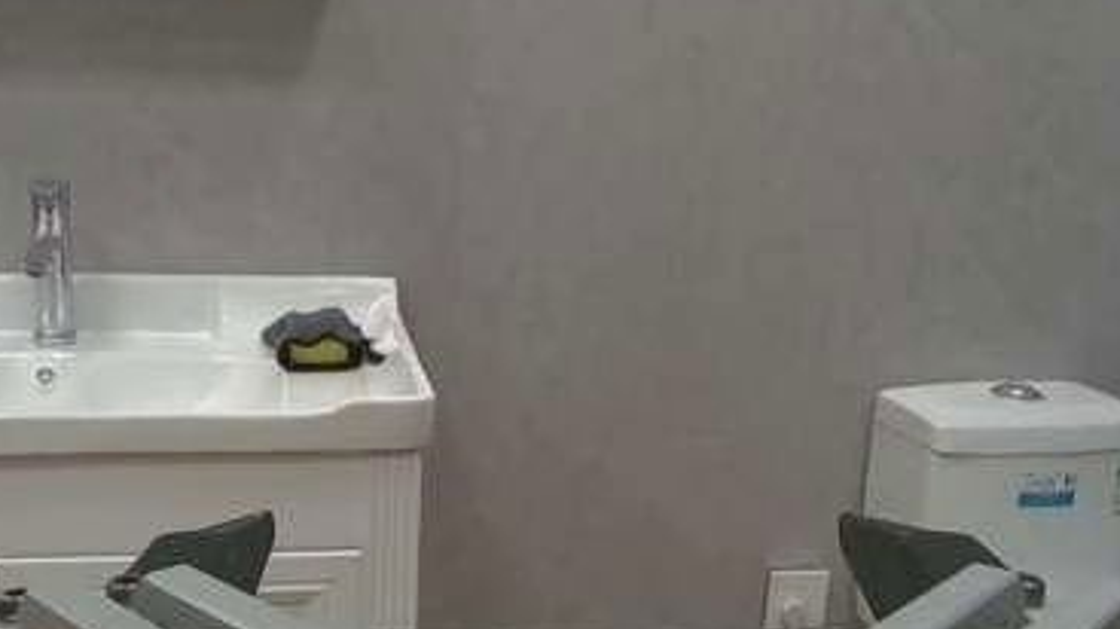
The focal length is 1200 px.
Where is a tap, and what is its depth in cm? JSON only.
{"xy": [50, 267], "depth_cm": 136.7}
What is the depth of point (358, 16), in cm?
146.9
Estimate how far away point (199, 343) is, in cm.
143.7
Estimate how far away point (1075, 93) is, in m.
1.655
